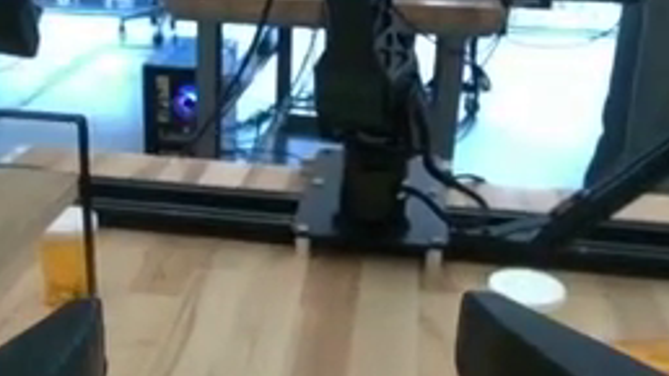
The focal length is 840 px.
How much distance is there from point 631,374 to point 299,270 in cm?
59.6

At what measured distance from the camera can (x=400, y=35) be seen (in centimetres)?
66.2

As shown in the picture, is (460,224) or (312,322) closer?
(312,322)

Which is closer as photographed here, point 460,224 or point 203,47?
point 460,224

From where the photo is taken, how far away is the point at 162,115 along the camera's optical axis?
8.516 ft

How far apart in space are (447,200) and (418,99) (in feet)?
0.373

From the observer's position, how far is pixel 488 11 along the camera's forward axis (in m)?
1.895

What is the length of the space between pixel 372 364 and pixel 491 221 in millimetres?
218

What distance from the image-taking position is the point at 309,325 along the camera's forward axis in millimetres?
601

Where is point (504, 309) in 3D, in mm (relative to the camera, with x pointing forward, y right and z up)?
(104, 20, -14)

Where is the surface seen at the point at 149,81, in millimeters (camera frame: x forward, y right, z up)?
(2617, -592, 338)

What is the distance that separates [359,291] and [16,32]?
0.374 meters

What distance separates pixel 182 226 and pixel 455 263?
231 mm

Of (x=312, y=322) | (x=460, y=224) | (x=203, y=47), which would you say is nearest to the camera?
(x=312, y=322)

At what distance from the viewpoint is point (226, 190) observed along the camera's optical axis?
0.776 m

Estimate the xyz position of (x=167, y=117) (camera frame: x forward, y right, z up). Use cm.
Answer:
(258.4, -52.7, 21.9)

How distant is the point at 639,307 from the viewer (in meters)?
0.658

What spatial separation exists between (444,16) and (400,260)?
1288 mm

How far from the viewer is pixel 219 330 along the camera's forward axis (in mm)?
583

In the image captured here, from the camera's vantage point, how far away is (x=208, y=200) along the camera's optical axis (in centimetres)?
75.9

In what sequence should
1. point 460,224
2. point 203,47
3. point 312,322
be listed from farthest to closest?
point 203,47 → point 460,224 → point 312,322

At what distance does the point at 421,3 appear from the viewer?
190.6cm
